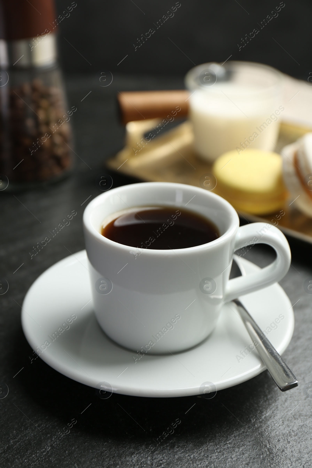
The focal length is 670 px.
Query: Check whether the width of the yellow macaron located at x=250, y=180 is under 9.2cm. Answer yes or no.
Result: Yes.
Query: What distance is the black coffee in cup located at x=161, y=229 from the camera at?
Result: Approximately 35.3cm.
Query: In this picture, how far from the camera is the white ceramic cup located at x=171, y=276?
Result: Approximately 31.4cm.
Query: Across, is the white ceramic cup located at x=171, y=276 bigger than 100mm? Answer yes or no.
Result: No.
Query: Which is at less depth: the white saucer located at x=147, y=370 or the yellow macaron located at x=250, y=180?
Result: The white saucer.
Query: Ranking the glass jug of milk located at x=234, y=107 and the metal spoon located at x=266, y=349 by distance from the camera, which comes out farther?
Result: The glass jug of milk.
